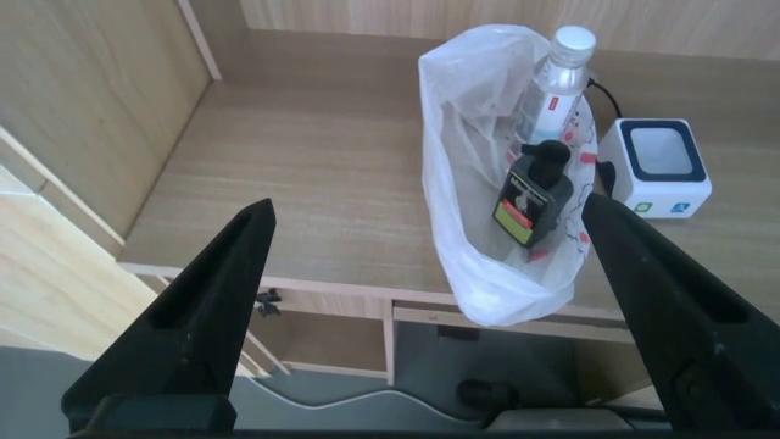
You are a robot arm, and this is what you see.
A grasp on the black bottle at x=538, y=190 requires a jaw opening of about 6.4 cm.
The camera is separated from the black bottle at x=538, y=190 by 39.9 cm.
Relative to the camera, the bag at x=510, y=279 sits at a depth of 35.3 cm.
